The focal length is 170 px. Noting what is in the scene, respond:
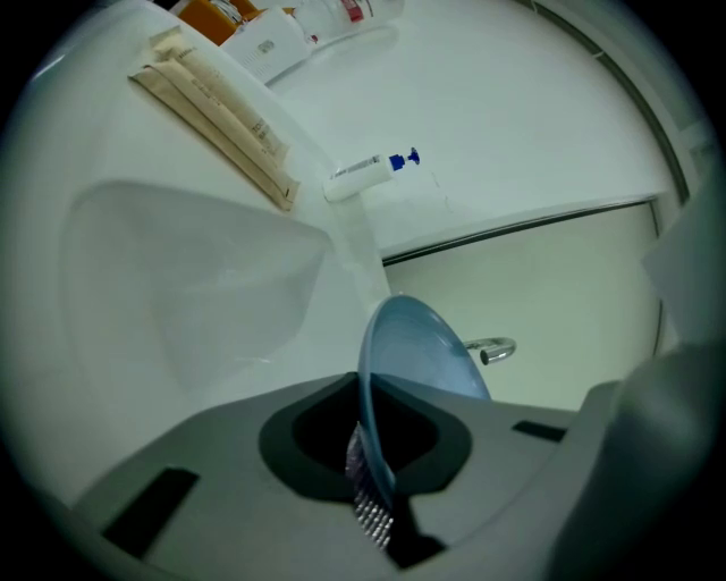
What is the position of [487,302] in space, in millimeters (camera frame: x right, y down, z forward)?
(406, 38, 479)

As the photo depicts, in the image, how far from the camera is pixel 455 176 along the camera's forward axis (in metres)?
0.33

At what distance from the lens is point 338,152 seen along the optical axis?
15.91 inches

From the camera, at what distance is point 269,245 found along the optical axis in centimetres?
22.2

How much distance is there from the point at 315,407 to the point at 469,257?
570 millimetres

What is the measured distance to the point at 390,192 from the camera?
38.3cm

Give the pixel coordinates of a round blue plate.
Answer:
(415,353)

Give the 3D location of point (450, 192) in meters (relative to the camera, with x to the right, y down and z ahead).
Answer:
(0.211, -0.232, 0.344)

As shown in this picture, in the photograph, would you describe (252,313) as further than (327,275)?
No

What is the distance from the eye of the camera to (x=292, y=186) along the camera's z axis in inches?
7.48

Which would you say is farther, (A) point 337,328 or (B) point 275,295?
(A) point 337,328

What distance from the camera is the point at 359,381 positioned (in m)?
0.10

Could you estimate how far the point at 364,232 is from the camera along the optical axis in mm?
386

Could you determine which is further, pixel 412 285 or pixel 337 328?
pixel 412 285

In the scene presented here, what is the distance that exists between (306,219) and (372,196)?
0.23m

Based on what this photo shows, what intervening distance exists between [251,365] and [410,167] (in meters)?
0.53

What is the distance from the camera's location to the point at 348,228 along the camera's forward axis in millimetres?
375

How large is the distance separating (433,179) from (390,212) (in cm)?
13.4
